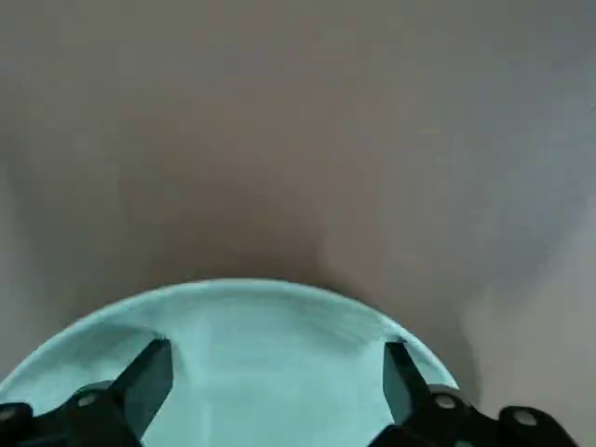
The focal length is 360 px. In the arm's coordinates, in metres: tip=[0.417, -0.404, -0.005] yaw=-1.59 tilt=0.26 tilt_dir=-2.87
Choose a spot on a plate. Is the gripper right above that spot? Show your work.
Plate: pixel (270, 331)
Where the gripper would land: (280, 345)
Error right in the image ≈ -0.003 m
Error up in the image ≈ 0.013 m
Image right, in the arm's axes = (cos(yaw), sin(yaw)) = (cos(-1.59), sin(-1.59)) = (-0.019, -1.000)
Image up, in the arm's axes = (-sin(yaw), cos(yaw)) = (1.000, -0.019)
Move = error right · image right + error up · image up = -0.003 · (-0.019, -1.000) + 0.013 · (1.000, -0.019) = (0.013, 0.003) m
Goal = tip + move = (0.417, -0.404) + (0.013, 0.003) = (0.430, -0.401) m
Length of the move = √(0.013² + 0.003²) = 0.013 m
Lined up (within 0.02 m)? 0.013 < 0.02, so yes
